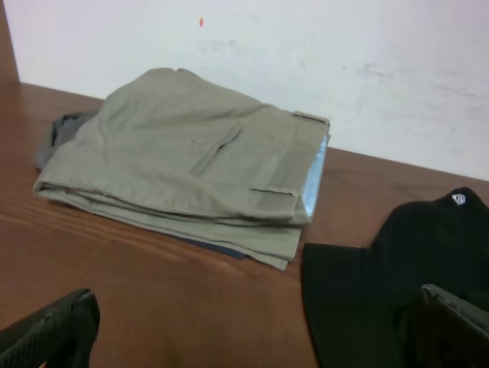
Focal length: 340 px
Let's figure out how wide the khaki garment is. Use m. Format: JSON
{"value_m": 0.260}
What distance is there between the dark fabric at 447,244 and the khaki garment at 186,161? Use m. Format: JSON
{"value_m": 0.320}
